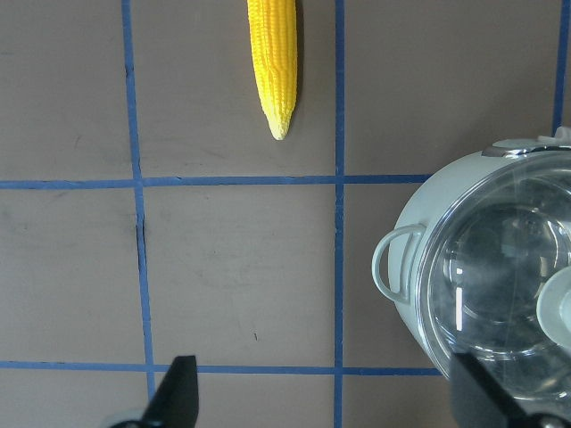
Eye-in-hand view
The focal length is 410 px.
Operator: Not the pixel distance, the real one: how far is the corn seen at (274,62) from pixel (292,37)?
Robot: Somewhere around 1.3 inches.
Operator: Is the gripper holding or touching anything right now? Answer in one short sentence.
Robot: The gripper doesn't appear to be holding anything.
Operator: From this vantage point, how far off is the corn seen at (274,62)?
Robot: 16.9 inches, roughly.
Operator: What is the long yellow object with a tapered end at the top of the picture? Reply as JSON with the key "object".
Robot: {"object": "corn"}
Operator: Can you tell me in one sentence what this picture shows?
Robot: A yellow ear of corn and a white pot with a clear lid sit on a grayish-brown surface marked with a grid of blue lines, with dark gripper fingers at the bottom edge.
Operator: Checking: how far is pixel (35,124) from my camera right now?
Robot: 19.2 inches or so.
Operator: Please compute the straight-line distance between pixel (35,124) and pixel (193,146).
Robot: Straight line: 7.5 inches.
